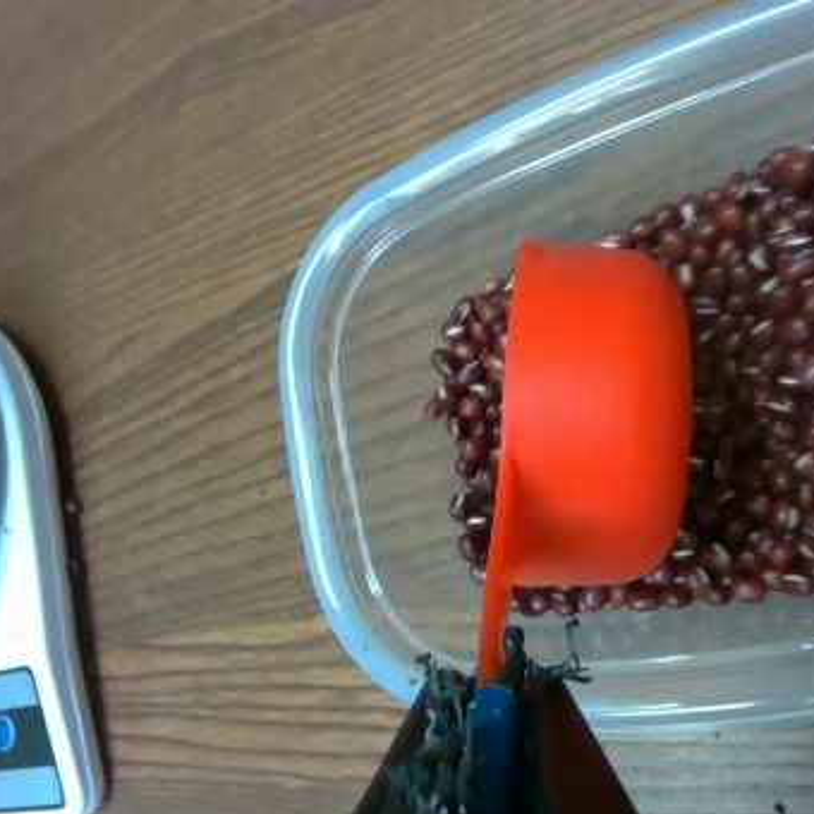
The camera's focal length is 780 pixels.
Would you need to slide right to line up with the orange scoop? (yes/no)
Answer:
yes
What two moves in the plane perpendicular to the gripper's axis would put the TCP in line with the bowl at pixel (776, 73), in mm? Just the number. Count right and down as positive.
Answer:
+48, -71
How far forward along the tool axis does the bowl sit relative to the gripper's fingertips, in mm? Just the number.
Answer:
88
